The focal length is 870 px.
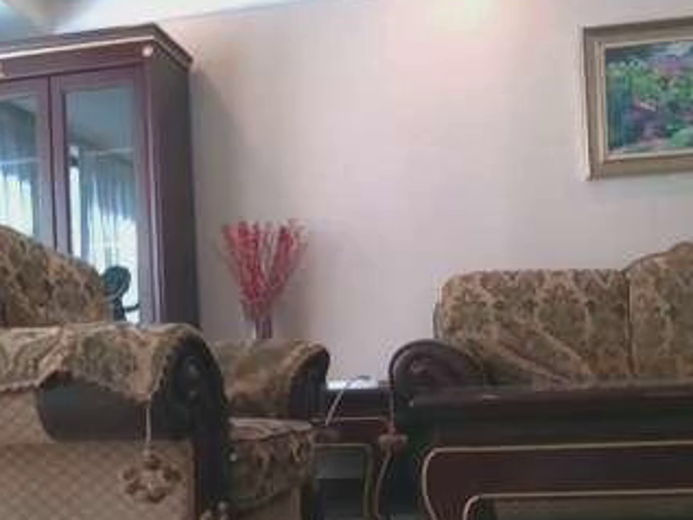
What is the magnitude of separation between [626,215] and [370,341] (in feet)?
4.013

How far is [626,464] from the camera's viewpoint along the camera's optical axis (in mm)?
1565

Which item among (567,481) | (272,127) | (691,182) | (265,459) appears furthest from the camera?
(272,127)

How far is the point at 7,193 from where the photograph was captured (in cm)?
386.5

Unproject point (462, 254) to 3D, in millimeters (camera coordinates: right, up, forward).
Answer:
(507, 16, 3797)

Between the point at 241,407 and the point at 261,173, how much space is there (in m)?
1.925

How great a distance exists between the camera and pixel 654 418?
61.26 inches

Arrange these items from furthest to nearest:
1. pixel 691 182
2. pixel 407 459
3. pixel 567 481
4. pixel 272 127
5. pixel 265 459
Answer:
1. pixel 272 127
2. pixel 691 182
3. pixel 407 459
4. pixel 265 459
5. pixel 567 481

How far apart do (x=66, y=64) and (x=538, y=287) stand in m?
2.203

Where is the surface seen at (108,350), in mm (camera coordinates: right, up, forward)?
(-412, -159, 1490)

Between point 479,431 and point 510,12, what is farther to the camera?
point 510,12

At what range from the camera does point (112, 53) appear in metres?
3.774

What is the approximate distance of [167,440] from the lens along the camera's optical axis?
1.542 meters

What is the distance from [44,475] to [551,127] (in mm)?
2800

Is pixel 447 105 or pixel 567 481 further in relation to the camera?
pixel 447 105

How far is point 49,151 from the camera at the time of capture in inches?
149.45

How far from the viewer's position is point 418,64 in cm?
394.6

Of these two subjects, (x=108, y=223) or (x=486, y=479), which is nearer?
(x=486, y=479)

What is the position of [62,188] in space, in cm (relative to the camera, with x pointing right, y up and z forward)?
(-121.4, 29.4, 376.4)

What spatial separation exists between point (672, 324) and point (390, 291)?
120.3cm

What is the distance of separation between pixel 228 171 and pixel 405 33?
1008 millimetres

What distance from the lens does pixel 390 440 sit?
2.892 m

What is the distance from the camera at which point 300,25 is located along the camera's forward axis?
408.2 cm
